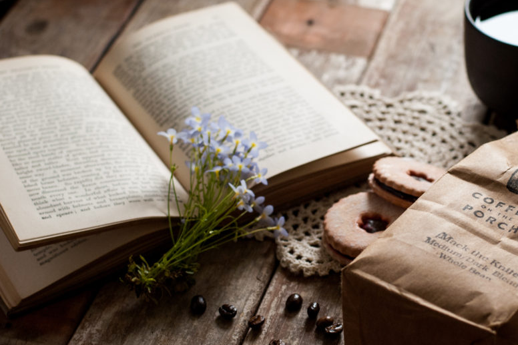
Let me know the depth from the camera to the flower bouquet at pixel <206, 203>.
The flower bouquet at pixel <206, 203> lies at roughly 63.7 centimetres from the camera.
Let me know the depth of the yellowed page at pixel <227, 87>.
The yellowed page at pixel <227, 87> lies at roughly 71.7 centimetres from the camera.
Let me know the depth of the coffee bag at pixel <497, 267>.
The coffee bag at pixel <497, 267> lies at roughly 52.8 centimetres from the camera.
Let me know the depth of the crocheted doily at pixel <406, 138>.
The crocheted doily at pixel <406, 138> lies at roughly 71.8 centimetres from the camera.
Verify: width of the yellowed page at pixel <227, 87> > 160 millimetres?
Nope.
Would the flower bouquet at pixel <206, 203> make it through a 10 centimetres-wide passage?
Yep.
